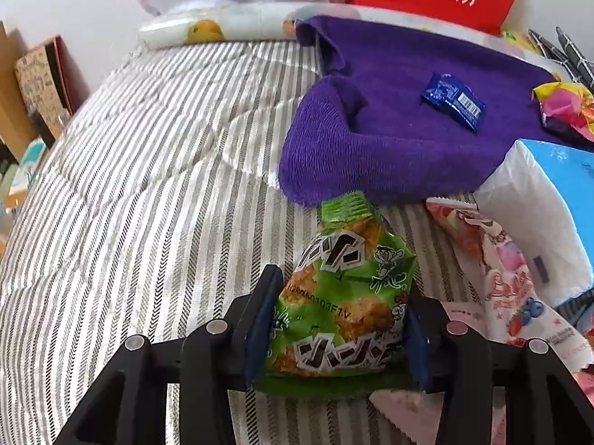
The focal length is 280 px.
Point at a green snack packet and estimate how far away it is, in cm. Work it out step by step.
Location: (344, 302)
Edge pixels: (290, 278), (407, 302)
Apparent size = √((407 - 290)² + (302 - 278)²) = 119 px
Actual size ≈ 4.1 cm
Depth = focal length × actual size / apparent size = 280 × 4.1 / 119 = 9.6 cm
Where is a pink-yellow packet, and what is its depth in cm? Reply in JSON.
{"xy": [571, 108], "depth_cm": 20.1}
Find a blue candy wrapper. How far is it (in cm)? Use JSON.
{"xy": [454, 104], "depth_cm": 20.5}
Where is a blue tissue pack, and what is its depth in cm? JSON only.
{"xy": [576, 210], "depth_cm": 9.7}
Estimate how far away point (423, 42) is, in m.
0.275
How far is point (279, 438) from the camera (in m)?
0.081
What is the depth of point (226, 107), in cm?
19.8
